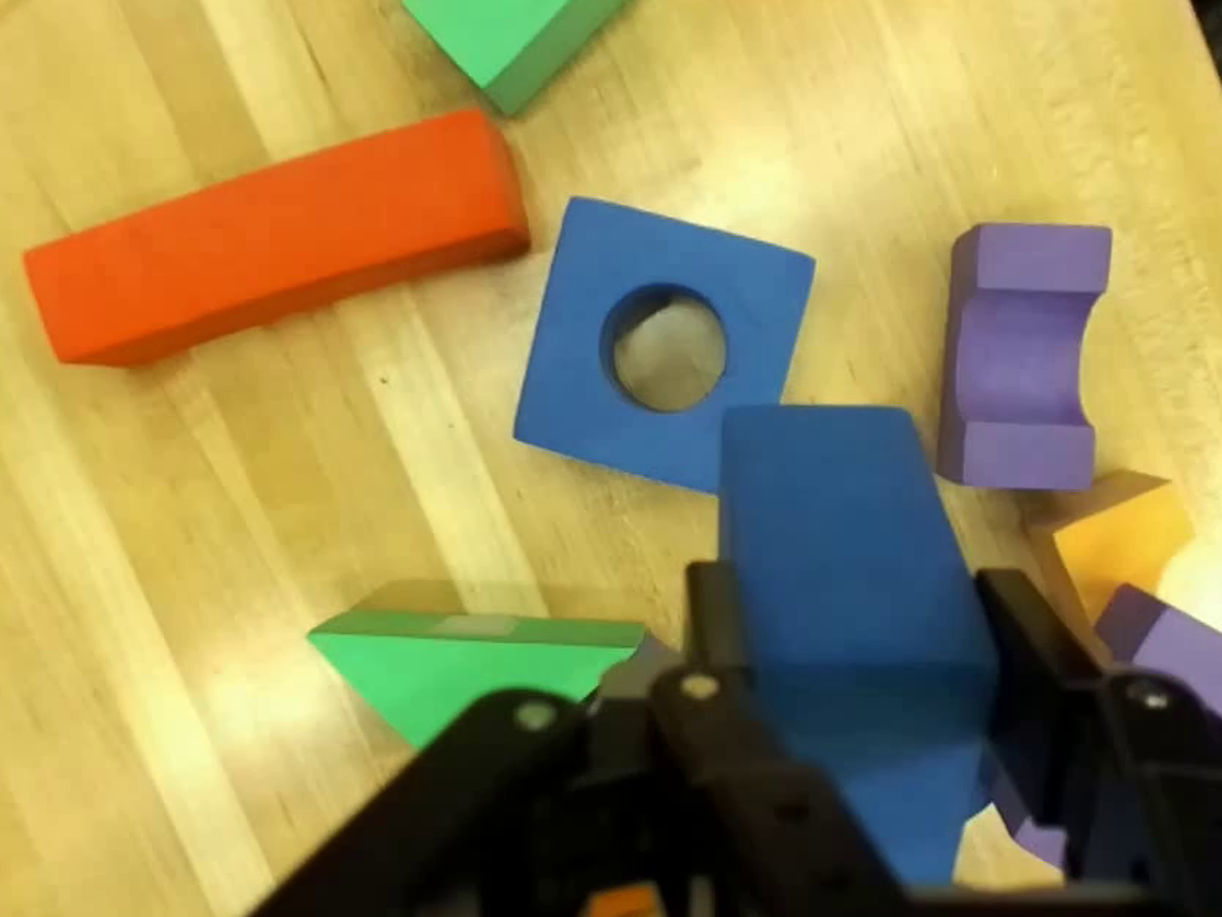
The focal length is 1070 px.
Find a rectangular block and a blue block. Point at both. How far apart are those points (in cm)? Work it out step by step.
Rectangular block: at (391, 208), depth ≈ 31.7 cm
Blue block: at (639, 255), depth ≈ 31.3 cm
Difference in the image plane ≈ 7.5 cm
Depth difference = 31.7 - 31.3 = 0.4 cm
Total distance = √(difference in the image plane² + depth difference²) = √(7.5² + 0.4²) = 7.5 cm
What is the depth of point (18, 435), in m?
0.372
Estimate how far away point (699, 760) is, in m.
0.107
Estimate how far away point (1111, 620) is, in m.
0.303
